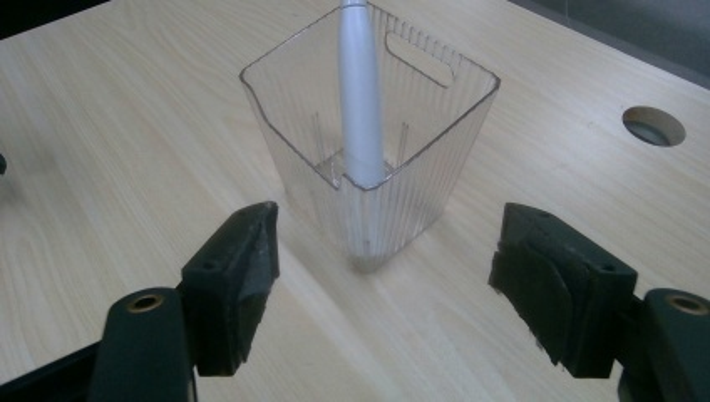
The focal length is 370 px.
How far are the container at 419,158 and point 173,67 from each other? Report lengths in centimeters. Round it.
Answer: approx. 33 centimeters
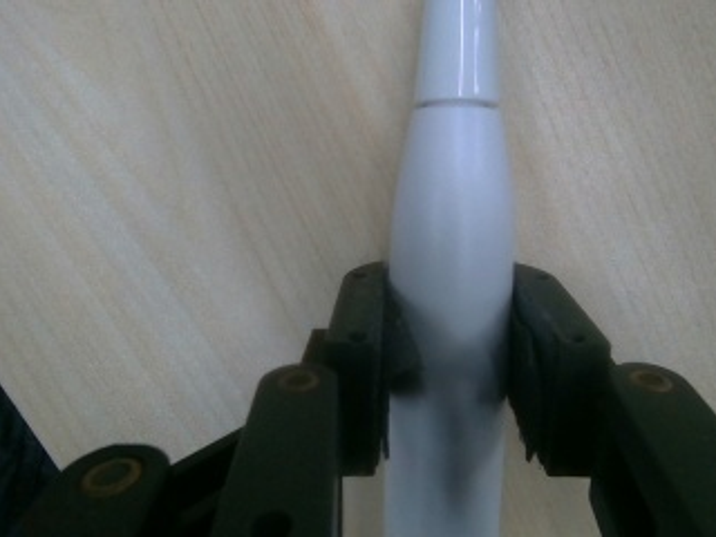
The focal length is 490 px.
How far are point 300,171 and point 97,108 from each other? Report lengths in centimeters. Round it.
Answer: approx. 5 centimeters
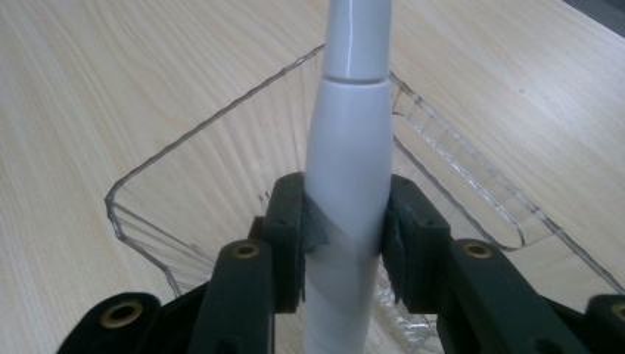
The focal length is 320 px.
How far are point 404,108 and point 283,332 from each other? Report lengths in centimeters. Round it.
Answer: approx. 17 centimeters
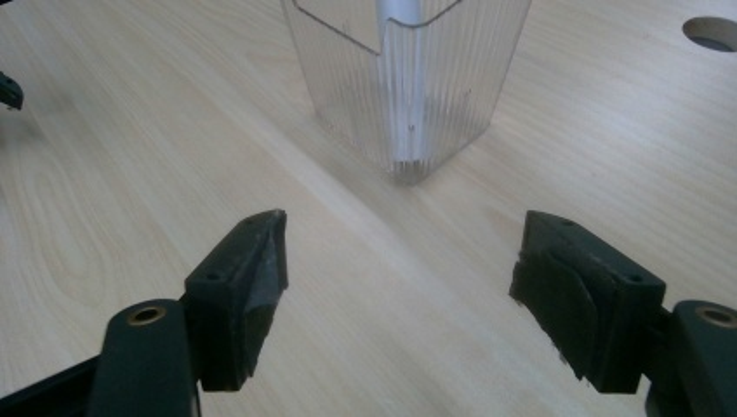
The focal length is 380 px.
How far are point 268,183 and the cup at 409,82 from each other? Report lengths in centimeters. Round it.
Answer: approx. 12 centimeters
